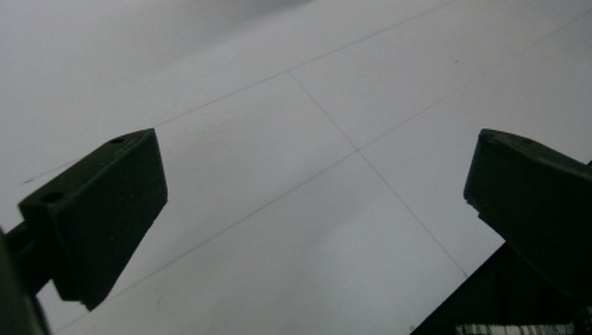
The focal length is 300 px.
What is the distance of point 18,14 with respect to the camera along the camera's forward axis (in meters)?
0.255

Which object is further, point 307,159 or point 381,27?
point 381,27

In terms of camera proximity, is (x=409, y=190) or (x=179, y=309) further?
(x=409, y=190)

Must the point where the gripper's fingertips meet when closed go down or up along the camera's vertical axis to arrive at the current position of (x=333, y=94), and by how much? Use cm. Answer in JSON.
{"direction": "up", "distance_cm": 5.6}

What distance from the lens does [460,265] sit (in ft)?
0.628

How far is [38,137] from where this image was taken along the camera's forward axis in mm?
203

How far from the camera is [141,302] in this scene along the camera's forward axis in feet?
0.534

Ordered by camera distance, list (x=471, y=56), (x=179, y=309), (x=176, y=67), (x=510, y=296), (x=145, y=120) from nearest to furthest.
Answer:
1. (x=179, y=309)
2. (x=510, y=296)
3. (x=145, y=120)
4. (x=176, y=67)
5. (x=471, y=56)

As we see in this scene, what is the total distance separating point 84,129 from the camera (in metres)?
0.210

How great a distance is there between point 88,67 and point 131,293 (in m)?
0.180

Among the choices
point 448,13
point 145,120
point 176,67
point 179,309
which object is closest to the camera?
point 179,309

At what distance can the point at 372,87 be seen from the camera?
0.258 metres

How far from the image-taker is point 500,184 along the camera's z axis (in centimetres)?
7.8

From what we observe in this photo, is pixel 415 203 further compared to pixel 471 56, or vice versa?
pixel 471 56

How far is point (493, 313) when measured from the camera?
0.596ft

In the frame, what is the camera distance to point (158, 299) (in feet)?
0.540

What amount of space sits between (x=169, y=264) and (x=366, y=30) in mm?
265

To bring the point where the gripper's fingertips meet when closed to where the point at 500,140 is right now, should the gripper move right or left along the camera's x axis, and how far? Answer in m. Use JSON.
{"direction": "right", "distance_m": 0.048}

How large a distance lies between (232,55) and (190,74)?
40 millimetres

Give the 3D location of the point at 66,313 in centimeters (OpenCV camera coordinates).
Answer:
(-12.0, 7.6, 15.6)

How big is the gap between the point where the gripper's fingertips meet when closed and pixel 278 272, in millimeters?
98

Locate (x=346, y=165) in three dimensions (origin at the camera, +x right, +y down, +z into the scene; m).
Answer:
(0.036, -0.002, 0.218)

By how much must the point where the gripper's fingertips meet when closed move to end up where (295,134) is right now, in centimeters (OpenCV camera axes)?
(-0.5, -2.0, 11.9)

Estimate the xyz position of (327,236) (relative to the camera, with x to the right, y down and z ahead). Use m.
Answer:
(0.020, 0.043, 0.192)

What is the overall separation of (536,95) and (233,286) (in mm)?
306

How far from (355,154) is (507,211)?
0.487 feet

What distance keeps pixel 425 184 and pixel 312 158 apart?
83mm
